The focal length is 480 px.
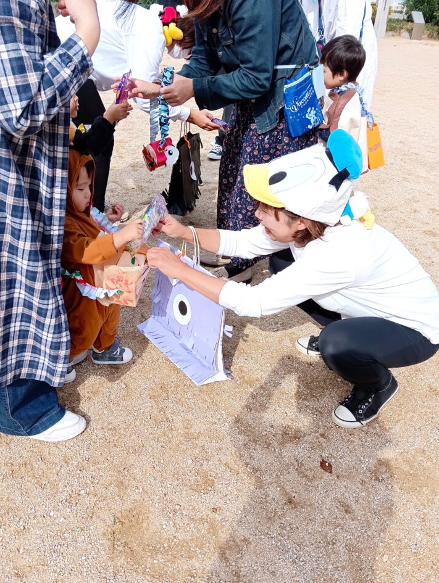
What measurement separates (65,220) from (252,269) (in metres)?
1.66

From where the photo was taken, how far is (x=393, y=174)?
16.4 feet

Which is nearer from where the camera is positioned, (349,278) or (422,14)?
(349,278)

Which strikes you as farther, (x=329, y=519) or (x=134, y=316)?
(x=134, y=316)

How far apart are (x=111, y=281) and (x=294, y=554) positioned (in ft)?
3.90

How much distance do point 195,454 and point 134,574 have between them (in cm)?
52

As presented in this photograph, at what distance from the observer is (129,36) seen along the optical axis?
2785 mm

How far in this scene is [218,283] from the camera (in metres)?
1.82

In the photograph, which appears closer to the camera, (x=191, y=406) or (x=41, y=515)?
(x=41, y=515)

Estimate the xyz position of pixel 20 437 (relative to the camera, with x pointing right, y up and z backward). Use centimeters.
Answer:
(-85, -62, -206)

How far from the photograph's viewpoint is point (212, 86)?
2.19 metres

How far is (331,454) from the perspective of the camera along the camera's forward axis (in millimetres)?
2070

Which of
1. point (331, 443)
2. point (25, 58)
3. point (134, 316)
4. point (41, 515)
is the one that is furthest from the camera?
point (134, 316)

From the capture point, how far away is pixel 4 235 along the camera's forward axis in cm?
147

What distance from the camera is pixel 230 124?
2728mm

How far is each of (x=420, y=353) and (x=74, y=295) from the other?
4.72 ft

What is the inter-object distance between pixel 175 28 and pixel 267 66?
43 cm

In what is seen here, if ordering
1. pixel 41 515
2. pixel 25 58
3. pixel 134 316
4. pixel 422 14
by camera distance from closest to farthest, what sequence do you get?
pixel 25 58 < pixel 41 515 < pixel 134 316 < pixel 422 14

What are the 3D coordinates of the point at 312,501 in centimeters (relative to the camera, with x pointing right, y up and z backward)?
(36, -81, -189)

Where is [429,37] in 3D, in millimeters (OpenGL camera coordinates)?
(6826, 8255, -15805)

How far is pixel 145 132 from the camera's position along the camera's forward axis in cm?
571

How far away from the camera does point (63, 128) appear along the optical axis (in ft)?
4.85

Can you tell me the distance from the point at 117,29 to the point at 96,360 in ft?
6.46
